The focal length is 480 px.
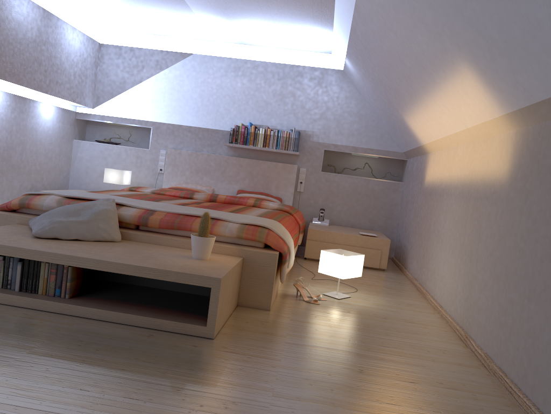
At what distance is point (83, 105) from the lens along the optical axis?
5.87 metres

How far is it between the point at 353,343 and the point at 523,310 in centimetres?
85

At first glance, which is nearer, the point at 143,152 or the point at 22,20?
the point at 22,20

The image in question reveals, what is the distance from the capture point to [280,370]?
2.07 metres

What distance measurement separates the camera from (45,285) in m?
2.49

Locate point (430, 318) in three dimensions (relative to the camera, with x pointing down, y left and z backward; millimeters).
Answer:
(764, -1064, -3281)

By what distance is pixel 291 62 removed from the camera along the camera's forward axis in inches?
230

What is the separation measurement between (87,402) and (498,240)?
212cm

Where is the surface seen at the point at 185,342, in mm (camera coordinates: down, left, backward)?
(638, 422, -2249)

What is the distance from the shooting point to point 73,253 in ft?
7.98

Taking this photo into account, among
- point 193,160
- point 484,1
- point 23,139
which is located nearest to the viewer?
point 484,1

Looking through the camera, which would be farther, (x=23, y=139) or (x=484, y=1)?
(x=23, y=139)

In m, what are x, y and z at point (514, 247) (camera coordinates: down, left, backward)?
(0.20, -1.17, -2.35)

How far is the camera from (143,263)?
7.91 feet

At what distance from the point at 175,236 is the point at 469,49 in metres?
2.01

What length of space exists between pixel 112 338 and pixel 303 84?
437cm

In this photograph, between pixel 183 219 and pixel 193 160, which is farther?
pixel 193 160

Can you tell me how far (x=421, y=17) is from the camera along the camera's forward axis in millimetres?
2691

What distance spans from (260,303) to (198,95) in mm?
3732

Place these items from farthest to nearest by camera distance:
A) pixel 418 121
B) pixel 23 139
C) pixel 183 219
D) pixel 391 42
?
pixel 23 139 > pixel 418 121 > pixel 391 42 > pixel 183 219

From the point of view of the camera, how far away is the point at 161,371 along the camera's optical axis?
1.90m

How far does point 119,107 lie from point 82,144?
0.69m

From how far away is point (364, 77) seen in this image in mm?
5025
